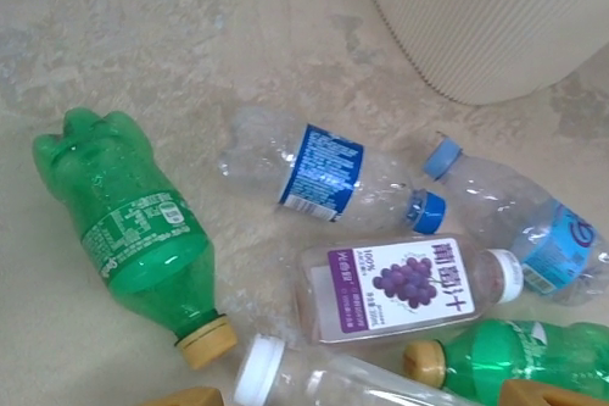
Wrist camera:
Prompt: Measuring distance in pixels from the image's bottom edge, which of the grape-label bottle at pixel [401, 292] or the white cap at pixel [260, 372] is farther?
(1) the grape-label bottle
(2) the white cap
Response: 1

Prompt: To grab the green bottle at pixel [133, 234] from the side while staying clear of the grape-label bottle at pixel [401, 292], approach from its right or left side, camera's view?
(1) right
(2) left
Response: 2

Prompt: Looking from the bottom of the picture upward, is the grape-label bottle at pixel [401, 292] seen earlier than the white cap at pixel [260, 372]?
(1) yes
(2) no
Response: 2

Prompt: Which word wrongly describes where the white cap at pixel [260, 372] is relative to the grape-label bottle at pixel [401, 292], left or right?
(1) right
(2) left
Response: 1

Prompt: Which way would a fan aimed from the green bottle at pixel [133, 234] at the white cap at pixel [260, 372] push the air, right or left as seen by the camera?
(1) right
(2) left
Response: 1

